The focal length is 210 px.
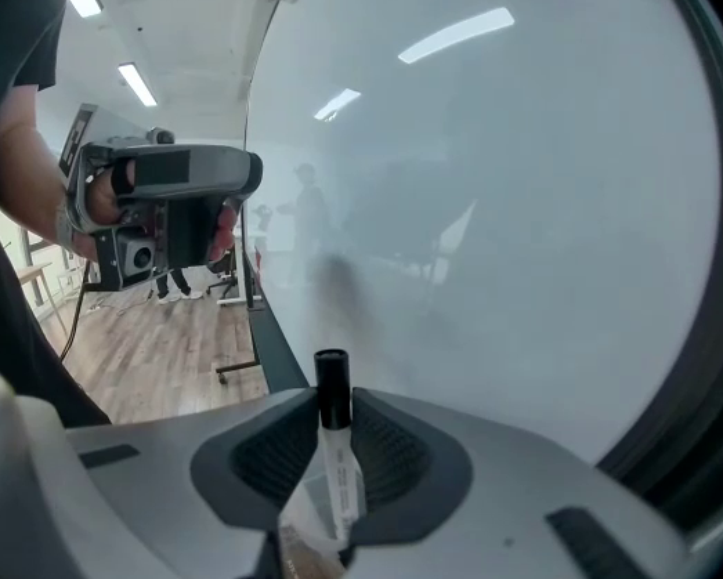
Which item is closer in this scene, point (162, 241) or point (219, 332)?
point (162, 241)

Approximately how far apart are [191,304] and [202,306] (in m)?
0.21

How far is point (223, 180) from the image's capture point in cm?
9.2

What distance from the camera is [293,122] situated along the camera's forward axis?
0.26 m

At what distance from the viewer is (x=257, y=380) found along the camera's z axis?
5.155 ft

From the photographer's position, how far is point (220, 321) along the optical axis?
210.8 centimetres

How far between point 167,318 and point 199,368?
1.17m

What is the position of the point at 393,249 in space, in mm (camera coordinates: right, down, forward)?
(21, -26, 135)

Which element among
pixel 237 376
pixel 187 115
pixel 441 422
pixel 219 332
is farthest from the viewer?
pixel 187 115

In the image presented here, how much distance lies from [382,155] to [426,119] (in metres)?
0.04

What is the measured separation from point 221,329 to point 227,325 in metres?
0.08

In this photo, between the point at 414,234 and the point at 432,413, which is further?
the point at 414,234

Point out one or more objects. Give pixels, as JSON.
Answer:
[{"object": "whiteboard", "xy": [512, 210]}]

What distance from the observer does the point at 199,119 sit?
8.780 feet

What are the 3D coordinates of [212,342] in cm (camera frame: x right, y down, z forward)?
(-157.0, 57.3, 184.8)

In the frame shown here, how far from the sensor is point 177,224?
4.77 inches

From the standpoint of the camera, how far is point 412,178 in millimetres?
111

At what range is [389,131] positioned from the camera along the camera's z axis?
118 mm
